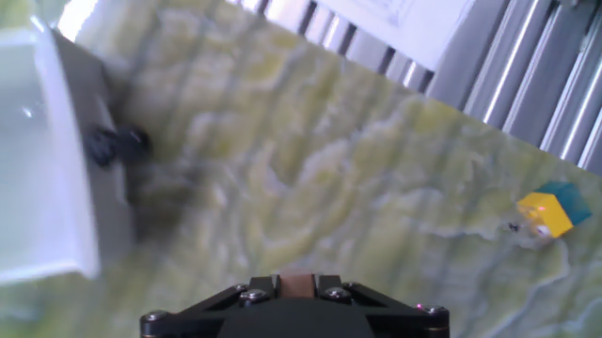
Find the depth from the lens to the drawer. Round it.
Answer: Approximately 0.36 m.
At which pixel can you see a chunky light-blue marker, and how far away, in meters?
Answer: I can't tell, because I don't see any chunky light-blue marker.
